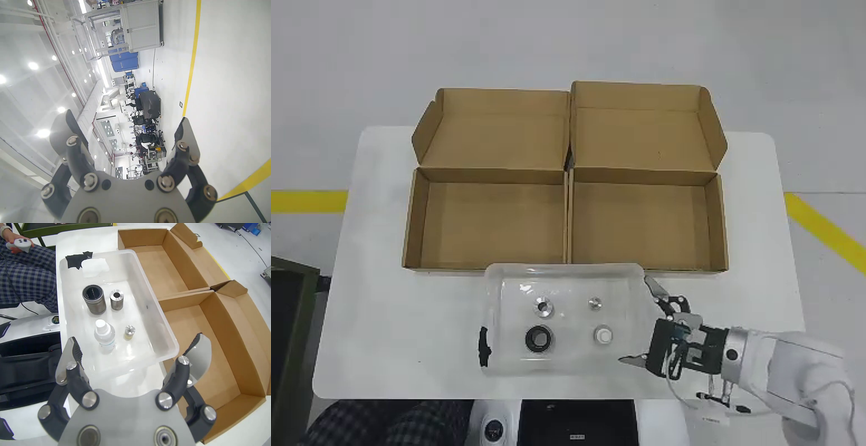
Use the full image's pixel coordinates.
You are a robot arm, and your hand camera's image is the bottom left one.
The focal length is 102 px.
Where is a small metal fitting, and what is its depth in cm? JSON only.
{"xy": [129, 332], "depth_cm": 25.2}
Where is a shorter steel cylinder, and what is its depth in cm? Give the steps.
Pixel: (116, 300)
Opposite edges: (115, 310), (117, 289)
Span in the image = sqrt((117 - 115)^2 + (310 - 289)^2) = 21 px
Actual span ≈ 6.1 cm
Distance from the camera = focal length * actual span / span in the image = 102 * 6.1 / 21 = 29.6 cm
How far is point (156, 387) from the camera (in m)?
0.258
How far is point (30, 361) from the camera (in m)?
0.500
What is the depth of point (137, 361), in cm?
27.7
